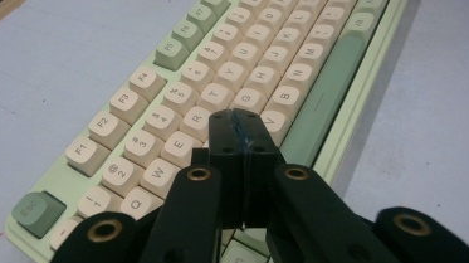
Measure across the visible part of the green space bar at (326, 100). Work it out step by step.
Physical size ≈ 1.7 cm
Edge pixels: (311, 93), (339, 107)
Size in pixels = √((339 − 311)² + (107 − 93)²) = 31 px
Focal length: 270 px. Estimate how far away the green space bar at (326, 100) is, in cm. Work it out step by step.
Depth = focal length × physical size / size in pixels = 270 × 1.7 / 31 = 14.8 cm
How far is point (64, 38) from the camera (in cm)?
28.1
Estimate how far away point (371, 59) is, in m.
0.163
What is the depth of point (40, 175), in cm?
19.4
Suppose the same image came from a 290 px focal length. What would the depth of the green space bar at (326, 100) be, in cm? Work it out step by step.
Depth = focal length × physical size / size in pixels = 290 × 1.7 / 31 = 15.9 cm
